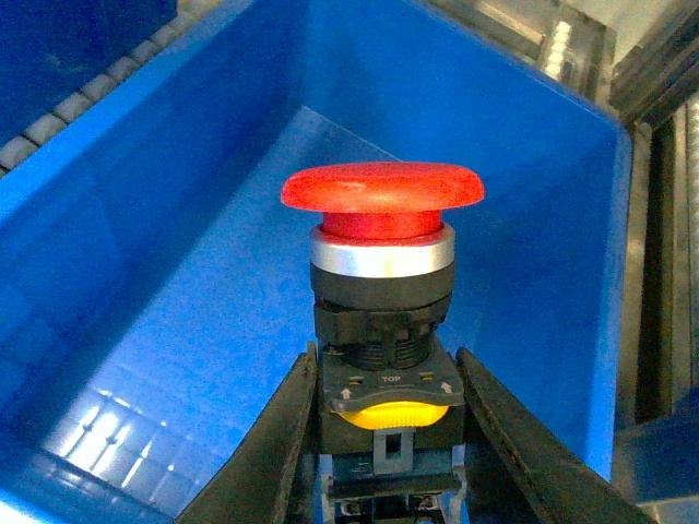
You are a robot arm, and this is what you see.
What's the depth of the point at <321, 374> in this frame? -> Approximately 8.6 cm.
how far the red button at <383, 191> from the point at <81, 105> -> Approximately 47.4 cm.
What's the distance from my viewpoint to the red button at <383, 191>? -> Approximately 7.3 cm.
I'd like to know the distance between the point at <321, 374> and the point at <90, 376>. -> Approximately 28.4 cm.
